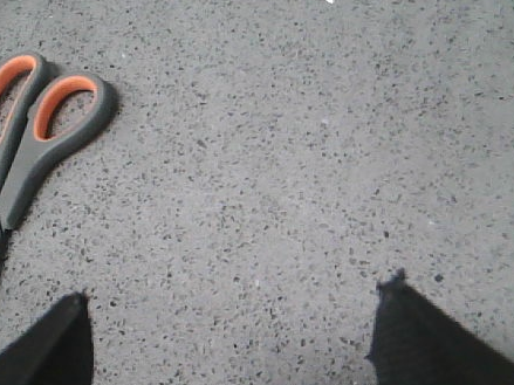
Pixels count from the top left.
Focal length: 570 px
How far do I need to slide sideways to line up with the scissors @ 11,170? In cm, please. Leave out the unit. Count right as positive.
=> -11.1
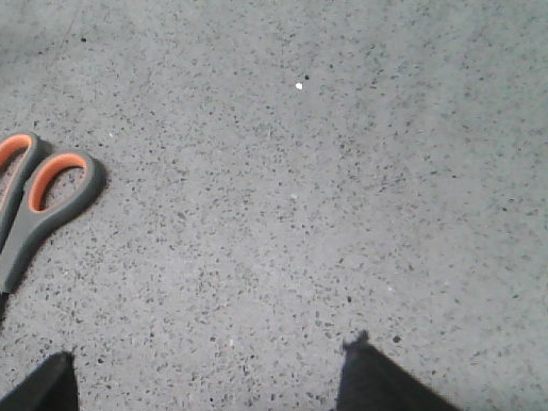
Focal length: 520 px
How far do I need to slide sideways to line up with the scissors @ 7,239? In cm, please. Leave out the unit. Count right as positive.
=> -11.1
